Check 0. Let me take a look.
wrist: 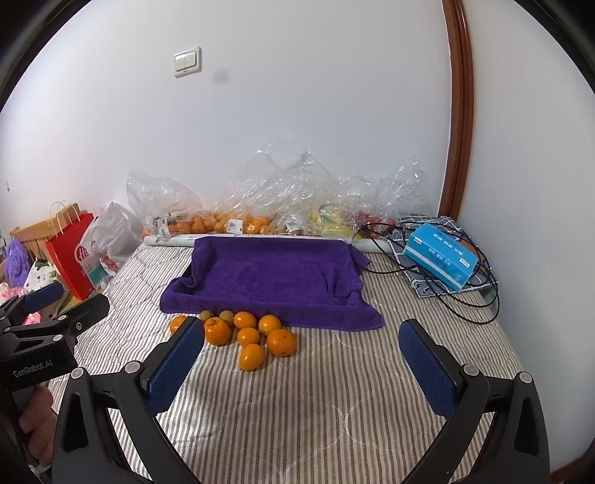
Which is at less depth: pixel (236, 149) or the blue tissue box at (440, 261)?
blue tissue box at (440, 261)
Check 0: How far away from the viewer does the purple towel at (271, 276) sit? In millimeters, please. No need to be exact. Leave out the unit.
459
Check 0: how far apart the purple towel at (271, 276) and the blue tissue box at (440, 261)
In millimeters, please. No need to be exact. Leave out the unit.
346
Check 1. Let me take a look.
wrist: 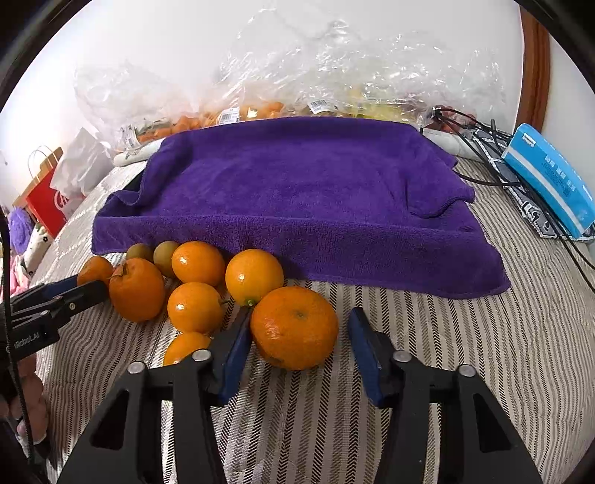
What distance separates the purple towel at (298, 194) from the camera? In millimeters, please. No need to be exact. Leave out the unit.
199
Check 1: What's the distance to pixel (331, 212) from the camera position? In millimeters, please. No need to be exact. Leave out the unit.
177
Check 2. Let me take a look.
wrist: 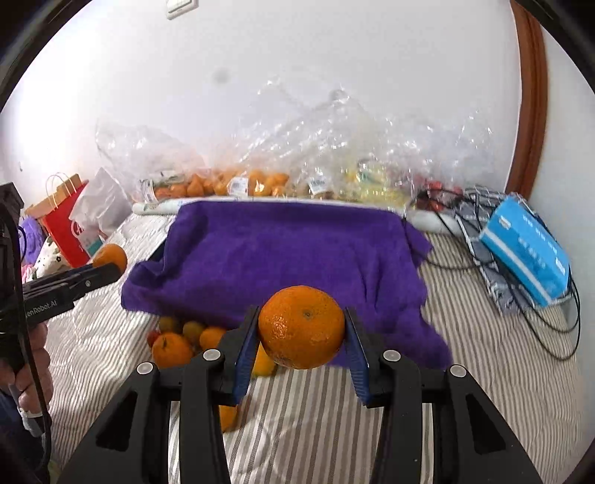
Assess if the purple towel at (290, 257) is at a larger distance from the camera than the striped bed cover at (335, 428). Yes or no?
Yes.
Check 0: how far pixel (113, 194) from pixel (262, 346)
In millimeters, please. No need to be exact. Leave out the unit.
801
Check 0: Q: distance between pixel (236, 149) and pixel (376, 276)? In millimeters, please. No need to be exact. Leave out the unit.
492
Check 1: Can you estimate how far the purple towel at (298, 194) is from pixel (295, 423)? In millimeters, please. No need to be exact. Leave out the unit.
174
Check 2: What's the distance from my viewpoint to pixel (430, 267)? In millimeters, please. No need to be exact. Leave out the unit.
272
